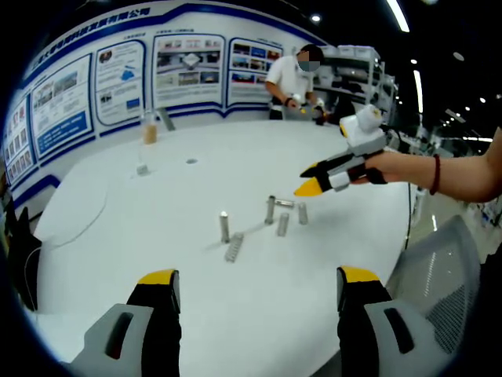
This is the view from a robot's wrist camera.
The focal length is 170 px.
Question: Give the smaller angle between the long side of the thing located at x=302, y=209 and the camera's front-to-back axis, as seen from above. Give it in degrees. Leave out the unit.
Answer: 6

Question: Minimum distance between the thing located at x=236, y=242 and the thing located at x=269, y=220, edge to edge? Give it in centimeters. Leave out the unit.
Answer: 4.9

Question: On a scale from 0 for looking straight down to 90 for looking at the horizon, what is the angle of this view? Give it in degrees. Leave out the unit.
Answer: 57

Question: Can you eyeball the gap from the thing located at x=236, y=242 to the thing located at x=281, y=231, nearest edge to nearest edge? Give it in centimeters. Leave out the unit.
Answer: 6.0

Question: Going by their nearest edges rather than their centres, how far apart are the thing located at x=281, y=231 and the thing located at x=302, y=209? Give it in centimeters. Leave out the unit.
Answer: 1.9

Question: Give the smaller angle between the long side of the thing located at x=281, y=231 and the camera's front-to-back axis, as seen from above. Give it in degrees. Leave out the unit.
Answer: 17

